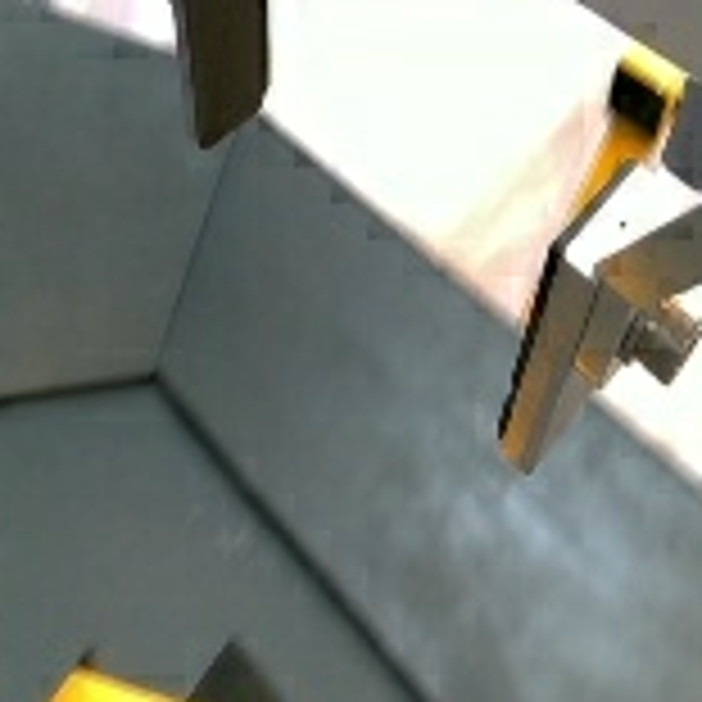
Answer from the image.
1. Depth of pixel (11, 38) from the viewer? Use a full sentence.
The range from the camera to pixel (11, 38) is 0.47 m.
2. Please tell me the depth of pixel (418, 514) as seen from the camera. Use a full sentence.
The depth of pixel (418, 514) is 0.48 m.
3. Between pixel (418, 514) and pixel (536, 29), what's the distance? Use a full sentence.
The Euclidean distance from pixel (418, 514) to pixel (536, 29) measures 0.33 m.
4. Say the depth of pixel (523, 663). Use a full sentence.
The distance between the lens and pixel (523, 663) is 0.43 m.
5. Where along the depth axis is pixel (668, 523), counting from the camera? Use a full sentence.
Relative to the camera, pixel (668, 523) sits at a depth of 0.46 m.
